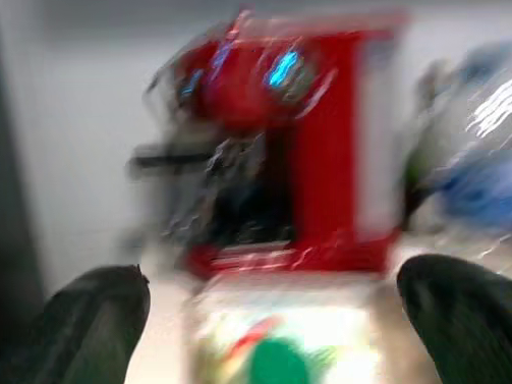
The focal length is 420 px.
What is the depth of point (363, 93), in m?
0.43
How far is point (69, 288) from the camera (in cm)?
7.8
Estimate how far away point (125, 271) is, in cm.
9.1
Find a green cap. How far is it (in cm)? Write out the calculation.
Position in the image: (278, 371)
Edge pixels: (247, 378), (310, 378)
Size in pixels = 310 − 247 = 63 px
Actual size ≈ 2.4 cm
Depth = focal length × actual size ÷ size in pixels = 420 × 2.4 ÷ 63 = 16.0 cm
